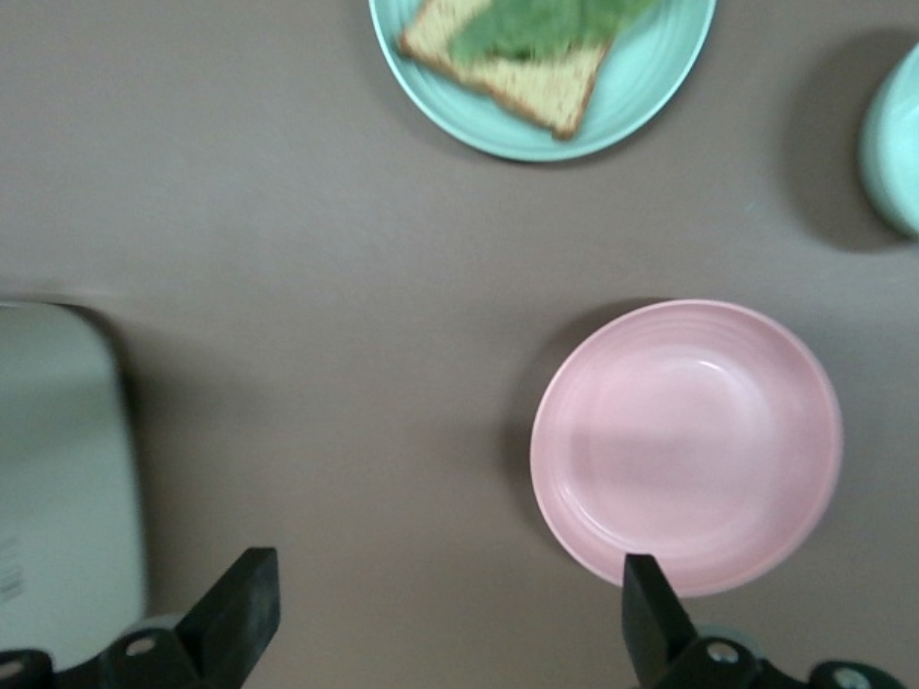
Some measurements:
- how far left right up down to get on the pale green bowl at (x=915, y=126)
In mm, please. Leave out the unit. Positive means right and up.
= +268, +188
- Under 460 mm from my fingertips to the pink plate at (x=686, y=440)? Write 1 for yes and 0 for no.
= 1
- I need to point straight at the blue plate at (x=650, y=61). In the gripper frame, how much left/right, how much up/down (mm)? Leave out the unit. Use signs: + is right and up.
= +107, +226
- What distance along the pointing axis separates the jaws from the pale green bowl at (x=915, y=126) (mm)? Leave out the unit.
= 204
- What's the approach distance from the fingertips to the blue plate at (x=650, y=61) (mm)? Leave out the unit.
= 205
